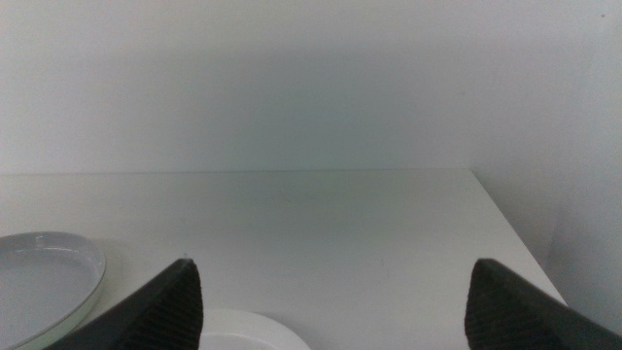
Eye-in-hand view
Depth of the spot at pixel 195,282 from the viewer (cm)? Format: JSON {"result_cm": 11.2}
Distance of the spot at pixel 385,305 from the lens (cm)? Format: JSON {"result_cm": 40.2}
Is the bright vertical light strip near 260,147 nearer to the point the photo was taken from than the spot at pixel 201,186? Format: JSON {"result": null}
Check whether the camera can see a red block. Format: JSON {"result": false}
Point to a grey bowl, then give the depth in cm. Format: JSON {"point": [44, 277], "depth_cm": 43.1}
